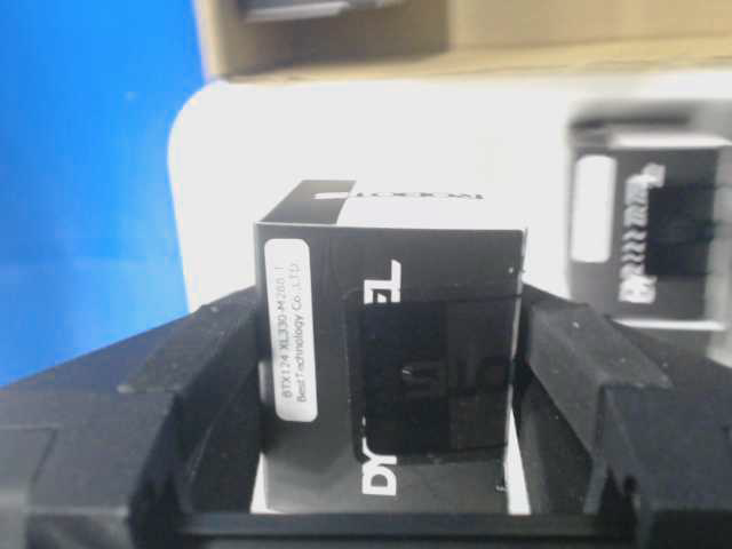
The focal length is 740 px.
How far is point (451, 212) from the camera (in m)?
0.135
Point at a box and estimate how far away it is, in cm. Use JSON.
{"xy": [390, 291], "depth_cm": 12.9}
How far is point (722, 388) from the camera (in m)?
0.091
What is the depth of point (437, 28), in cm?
28.3
